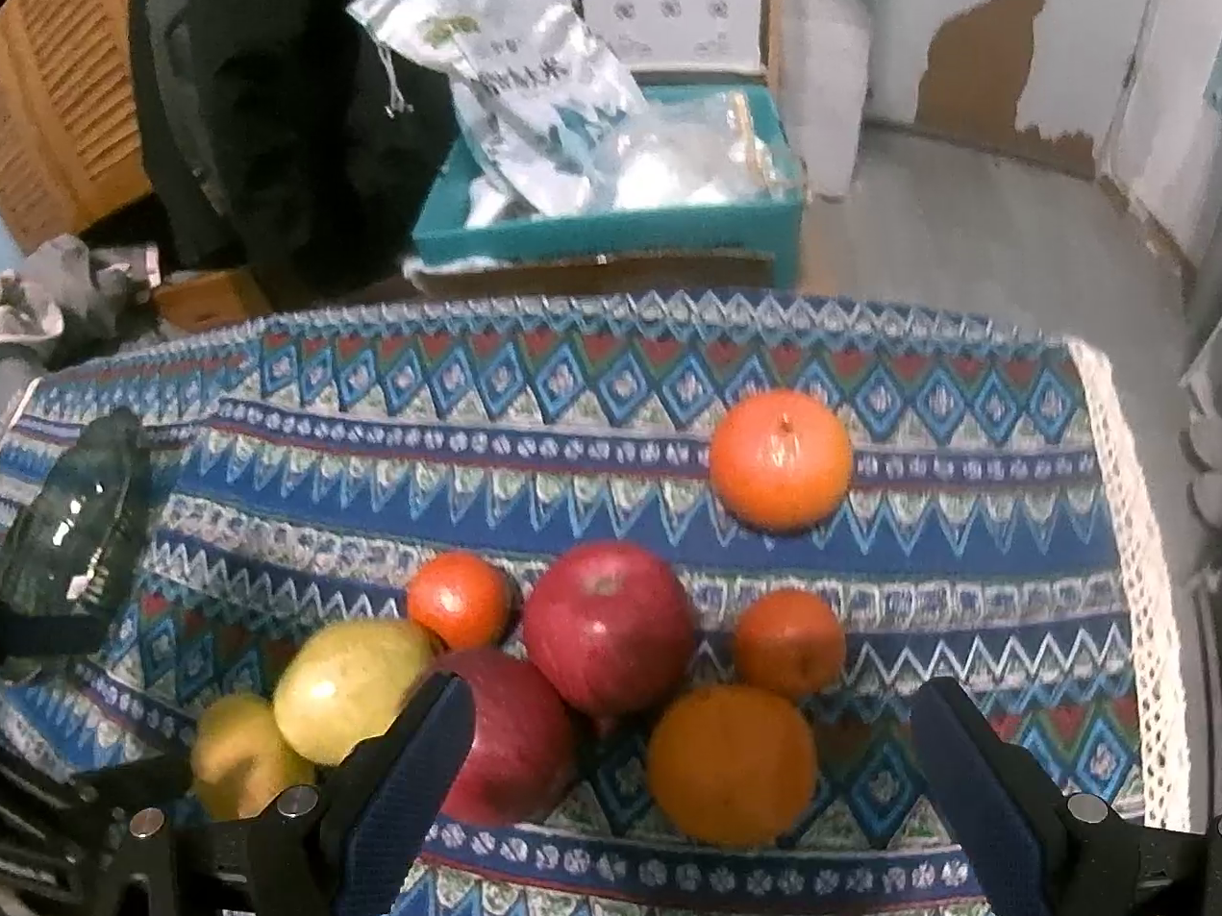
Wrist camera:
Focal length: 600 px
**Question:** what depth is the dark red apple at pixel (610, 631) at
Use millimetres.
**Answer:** 212 millimetres

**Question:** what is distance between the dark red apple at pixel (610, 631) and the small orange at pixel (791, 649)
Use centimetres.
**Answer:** 7 centimetres

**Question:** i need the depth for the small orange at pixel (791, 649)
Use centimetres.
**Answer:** 23 centimetres

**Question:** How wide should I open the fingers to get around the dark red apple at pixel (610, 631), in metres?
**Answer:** 0.06 metres

